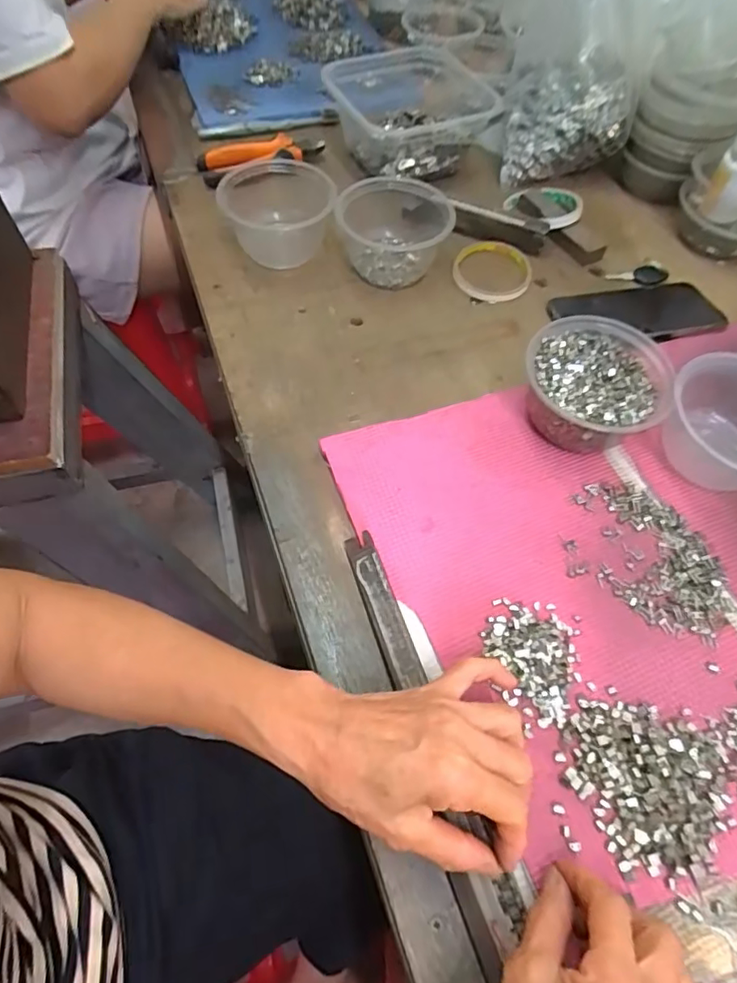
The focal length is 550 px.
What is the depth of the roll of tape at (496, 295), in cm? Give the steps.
Edge pixels: (452, 272), (532, 272)
Physical size: about 8.5 cm
Size in pixels = 532 - 452 = 80 px
Distance from the camera = focal length * physical size / size in pixels = 550 * 8.5 / 80 = 58.4 cm
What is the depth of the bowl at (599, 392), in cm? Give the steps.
Edge pixels: (527, 383), (673, 383)
Physical size: about 12.2 cm
Size in pixels = 673 - 527 = 146 px
Distance from the camera = focal length * physical size / size in pixels = 550 * 12.2 / 146 = 46.0 cm
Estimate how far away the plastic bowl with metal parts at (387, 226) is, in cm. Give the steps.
Edge pixels: (336, 223), (455, 223)
Physical size: about 12.6 cm
Size in pixels = 455 - 336 = 119 px
Distance from the camera = focal length * physical size / size in pixels = 550 * 12.6 / 119 = 58.2 cm
